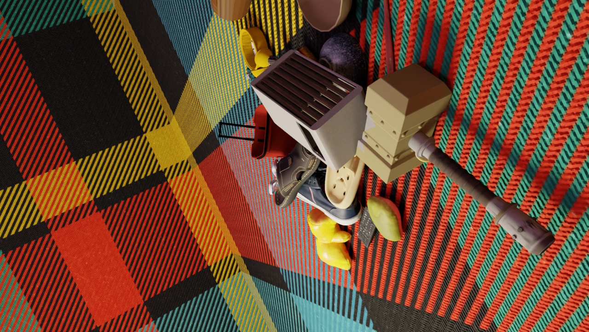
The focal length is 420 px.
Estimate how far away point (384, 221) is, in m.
0.91
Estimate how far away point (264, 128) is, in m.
1.04
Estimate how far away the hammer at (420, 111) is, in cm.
64.9
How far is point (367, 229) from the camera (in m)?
1.03
